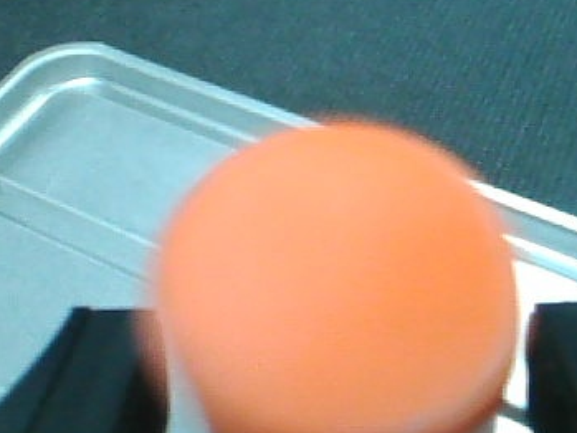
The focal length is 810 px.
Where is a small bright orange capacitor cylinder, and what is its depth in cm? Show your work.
Pixel: (334, 296)
Edge pixels: (162, 339), (513, 339)
Apparent span = 513 − 162 = 351 px
Actual span ≈ 3.6 cm
Depth = focal length × actual span ÷ apparent span = 810 × 3.6 ÷ 351 = 8.3 cm
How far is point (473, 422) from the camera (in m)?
0.08
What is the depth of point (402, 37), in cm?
25.3
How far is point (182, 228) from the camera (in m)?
0.09
